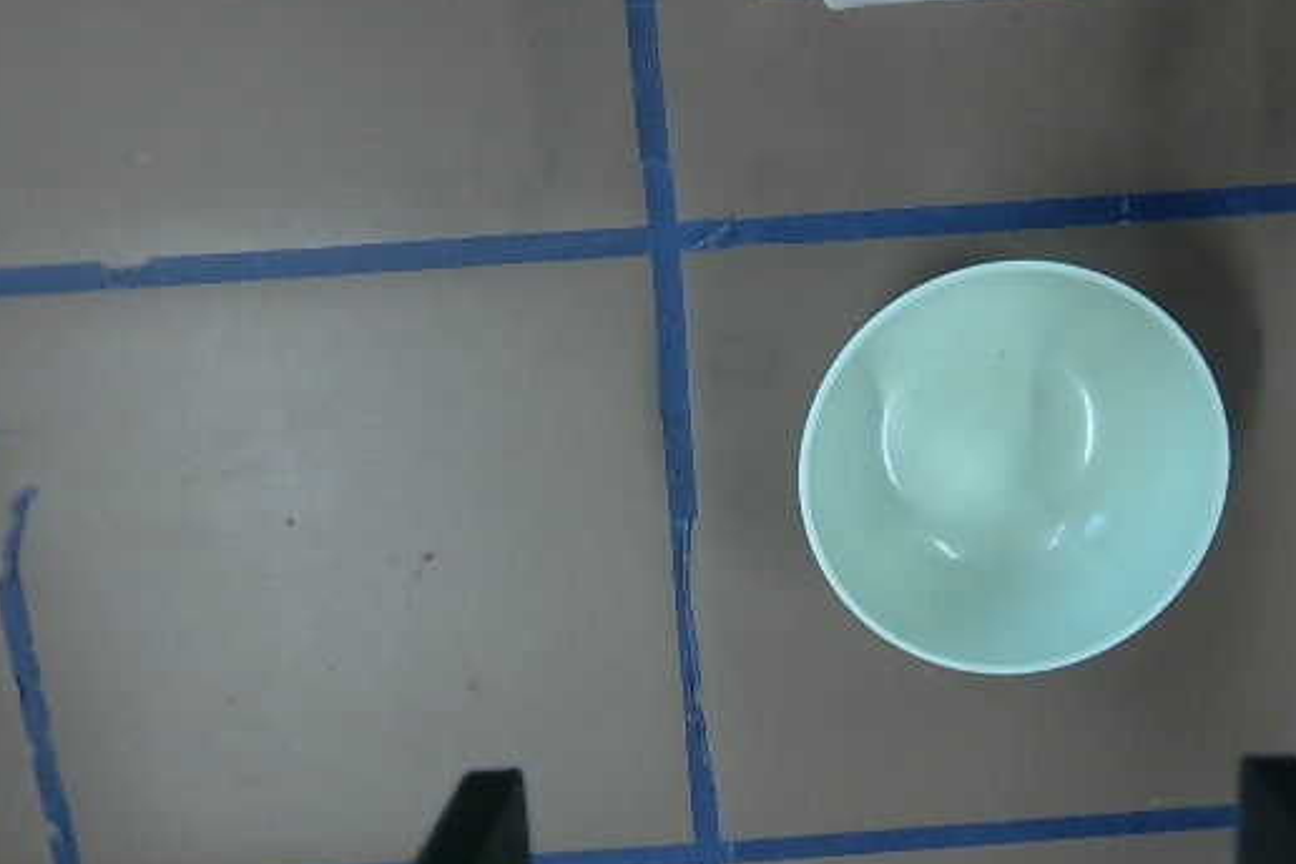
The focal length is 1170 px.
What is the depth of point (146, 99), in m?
0.379
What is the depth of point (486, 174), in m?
0.388
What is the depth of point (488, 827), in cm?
12.9
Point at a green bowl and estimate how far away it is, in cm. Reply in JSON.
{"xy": [1015, 445], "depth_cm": 41.2}
